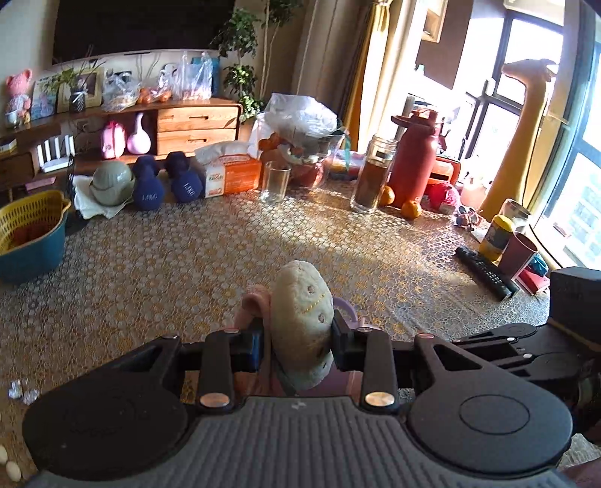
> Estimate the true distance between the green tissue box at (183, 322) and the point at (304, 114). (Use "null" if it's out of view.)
null
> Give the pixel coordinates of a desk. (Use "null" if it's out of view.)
(188, 263)
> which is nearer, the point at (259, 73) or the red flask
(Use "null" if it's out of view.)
the red flask
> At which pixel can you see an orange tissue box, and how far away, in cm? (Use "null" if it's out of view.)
(229, 173), 54 cm
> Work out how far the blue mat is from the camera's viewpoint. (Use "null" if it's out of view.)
null
